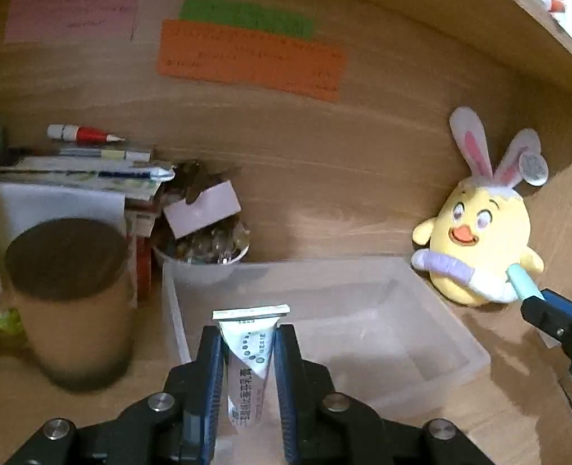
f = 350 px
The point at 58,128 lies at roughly 29.5 centimeters from the camera.
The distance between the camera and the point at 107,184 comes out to 23.8 centimeters.
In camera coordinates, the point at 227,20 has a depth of 30.8 centimeters.
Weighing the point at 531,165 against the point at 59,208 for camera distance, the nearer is the point at 59,208.
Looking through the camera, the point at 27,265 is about 17.3 centimeters away.
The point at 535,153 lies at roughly 41.0 centimeters from the camera.
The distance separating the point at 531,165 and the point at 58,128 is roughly 61.0 centimeters.
